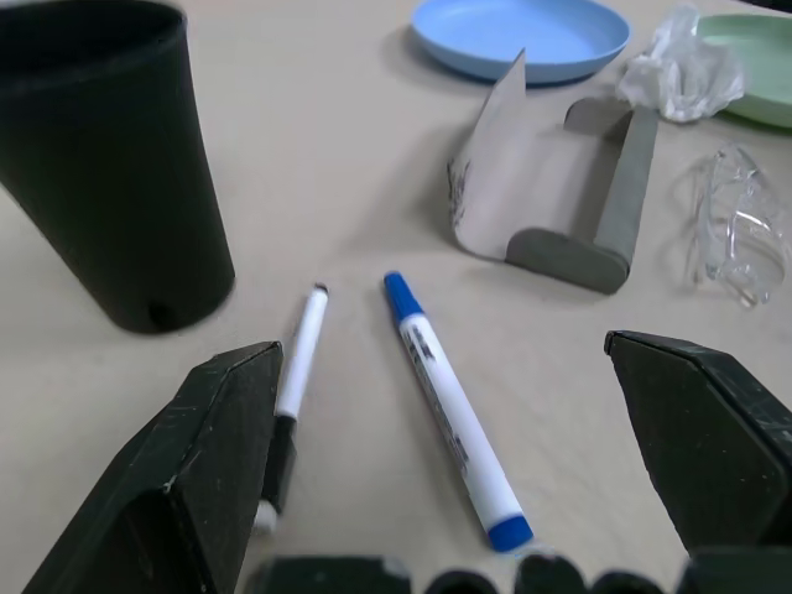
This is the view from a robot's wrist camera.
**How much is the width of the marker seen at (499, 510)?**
1.1 cm

